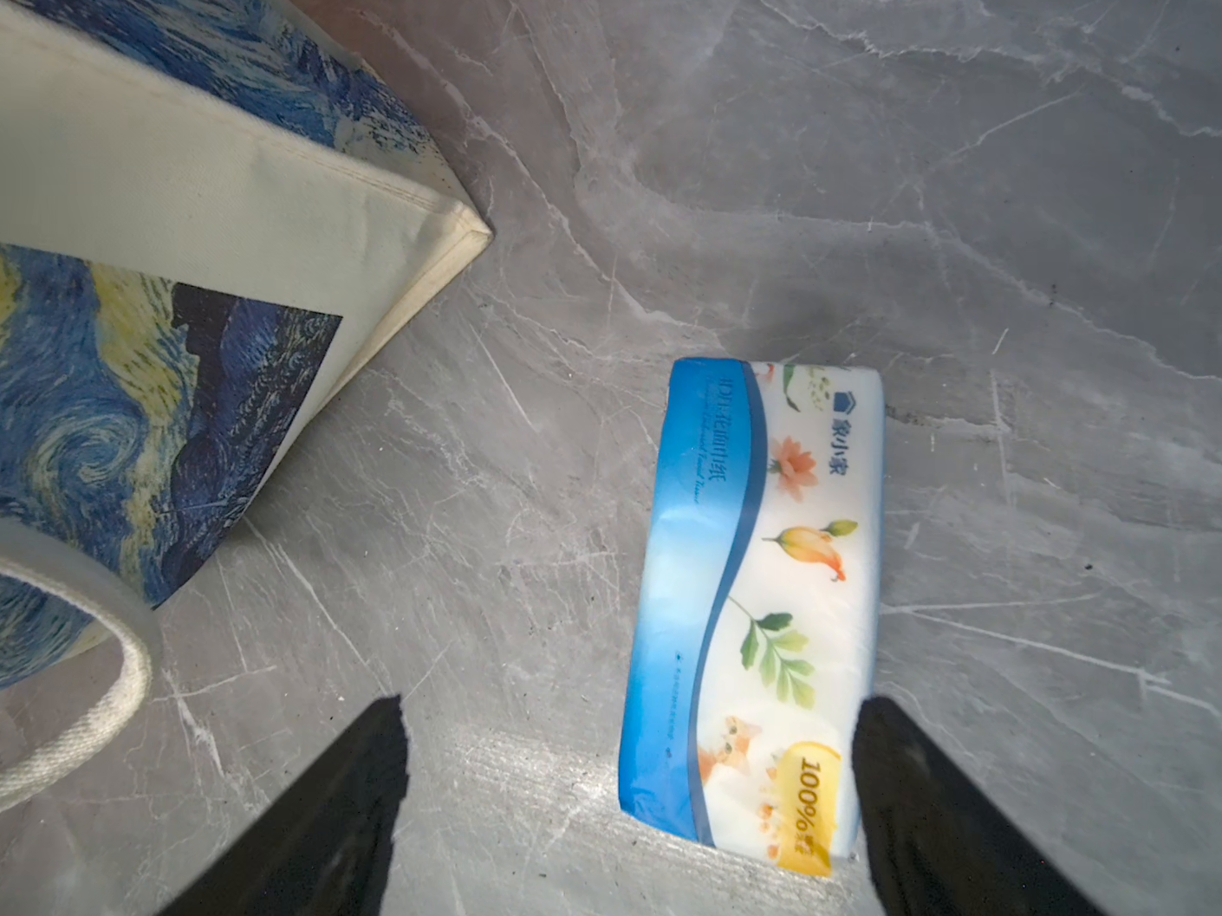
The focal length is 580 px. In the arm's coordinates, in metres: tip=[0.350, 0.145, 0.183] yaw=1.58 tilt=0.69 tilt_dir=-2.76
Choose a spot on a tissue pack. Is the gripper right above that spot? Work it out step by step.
Tissue pack: at (750, 683)
Spot straight below the gripper: (713, 636)
Offset right in the image ≈ 0.010 m
Offset up in the image ≈ -0.011 m
Image right, in the arm's axes = (cos(yaw), sin(yaw)) = (cos(1.58), sin(1.58)) = (-0.009, 1.000)
Image up, in the arm's axes = (-sin(yaw), cos(yaw)) = (-1.000, -0.009)
Move = offset right · image right + offset up · image up = 0.010 · (-0.009, 1.000) + (-0.011) · (-1.000, -0.009) = (0.011, 0.010) m
Goal = tip + move = (0.350, 0.145) + (0.011, 0.010) = (0.361, 0.155) m
Distance to move = √(0.011² + 0.010²) = 0.015 m
Lined up (within 0.02 m)? 0.015 < 0.02, so yes
